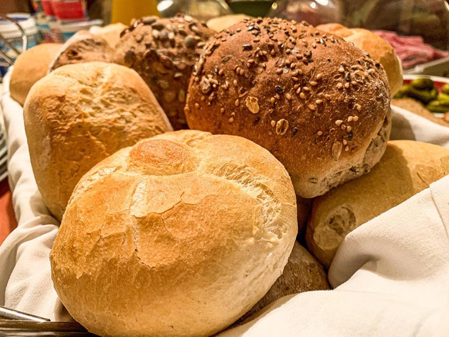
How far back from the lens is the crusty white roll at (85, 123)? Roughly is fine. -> 289 millimetres
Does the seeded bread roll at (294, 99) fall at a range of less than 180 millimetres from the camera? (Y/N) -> N
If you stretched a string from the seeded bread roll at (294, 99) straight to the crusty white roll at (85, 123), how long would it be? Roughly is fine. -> 103 millimetres
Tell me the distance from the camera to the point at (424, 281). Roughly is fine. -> 229 millimetres
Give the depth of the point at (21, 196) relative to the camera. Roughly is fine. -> 316 millimetres
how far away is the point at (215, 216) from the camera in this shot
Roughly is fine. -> 228 millimetres
